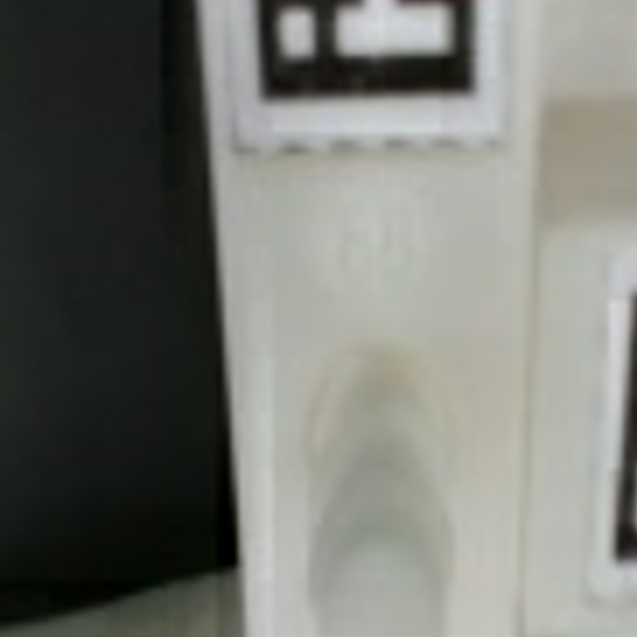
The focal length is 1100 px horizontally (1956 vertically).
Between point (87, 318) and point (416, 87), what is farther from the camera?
point (87, 318)

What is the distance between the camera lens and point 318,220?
11.0 cm

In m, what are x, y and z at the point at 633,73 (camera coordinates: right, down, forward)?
(0.032, -0.014, 0.113)

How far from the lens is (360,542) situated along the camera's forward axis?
106 millimetres

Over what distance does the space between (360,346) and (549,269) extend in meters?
0.02

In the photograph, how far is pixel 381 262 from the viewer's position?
0.364ft

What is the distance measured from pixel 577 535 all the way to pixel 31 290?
146 millimetres

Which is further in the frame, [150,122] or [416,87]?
[150,122]

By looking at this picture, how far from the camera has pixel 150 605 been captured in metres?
0.26

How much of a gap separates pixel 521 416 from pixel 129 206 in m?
0.13

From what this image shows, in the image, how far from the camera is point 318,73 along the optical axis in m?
0.10

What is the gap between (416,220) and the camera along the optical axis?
10.9 cm

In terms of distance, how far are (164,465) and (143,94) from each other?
0.171ft

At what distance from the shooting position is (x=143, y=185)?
0.23 m

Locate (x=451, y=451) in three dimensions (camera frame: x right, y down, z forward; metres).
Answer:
(0.014, 0.008, 0.118)

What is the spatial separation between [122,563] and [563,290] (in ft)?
0.55

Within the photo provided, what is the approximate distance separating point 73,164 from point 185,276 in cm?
2.5

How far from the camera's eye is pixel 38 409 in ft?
0.81

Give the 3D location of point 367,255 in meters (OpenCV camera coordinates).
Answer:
(0.005, -0.004, 0.111)

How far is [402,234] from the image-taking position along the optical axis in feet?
0.36
